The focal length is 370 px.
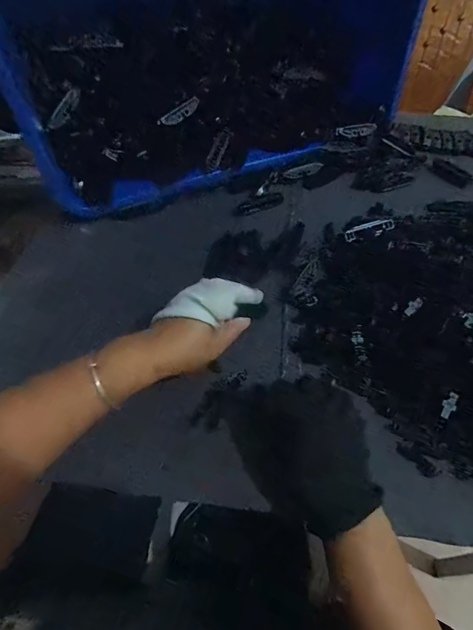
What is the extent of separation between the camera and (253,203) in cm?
58.2

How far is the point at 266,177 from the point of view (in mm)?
599

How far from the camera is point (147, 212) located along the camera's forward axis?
56.4cm

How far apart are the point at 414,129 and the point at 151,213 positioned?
20.81 inches

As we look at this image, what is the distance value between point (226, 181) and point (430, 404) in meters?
0.432

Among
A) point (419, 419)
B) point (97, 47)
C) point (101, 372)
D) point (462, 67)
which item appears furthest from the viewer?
point (462, 67)

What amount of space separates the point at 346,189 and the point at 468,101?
1.099 m

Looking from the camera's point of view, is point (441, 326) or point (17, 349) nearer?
point (441, 326)

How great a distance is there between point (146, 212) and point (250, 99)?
0.972 ft

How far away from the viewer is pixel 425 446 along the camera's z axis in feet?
1.138

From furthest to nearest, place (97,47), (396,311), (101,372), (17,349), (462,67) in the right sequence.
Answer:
(462,67), (97,47), (17,349), (396,311), (101,372)

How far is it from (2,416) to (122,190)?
0.381 meters

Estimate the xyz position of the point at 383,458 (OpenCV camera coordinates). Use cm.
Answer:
(14.0, 13.7, 34.8)

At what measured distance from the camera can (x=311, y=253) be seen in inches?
19.86

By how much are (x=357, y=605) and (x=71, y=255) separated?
50.3 centimetres

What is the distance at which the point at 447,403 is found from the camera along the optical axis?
1.176ft

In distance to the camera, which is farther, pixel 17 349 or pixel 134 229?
pixel 134 229

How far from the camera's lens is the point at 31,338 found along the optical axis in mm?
492

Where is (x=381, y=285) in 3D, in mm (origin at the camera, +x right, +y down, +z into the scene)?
(175, -35, 442)

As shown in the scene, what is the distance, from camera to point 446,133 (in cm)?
70.0

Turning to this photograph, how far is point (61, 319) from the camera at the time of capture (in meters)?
0.509

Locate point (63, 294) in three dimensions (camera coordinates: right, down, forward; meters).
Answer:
(-0.240, -0.028, 0.509)
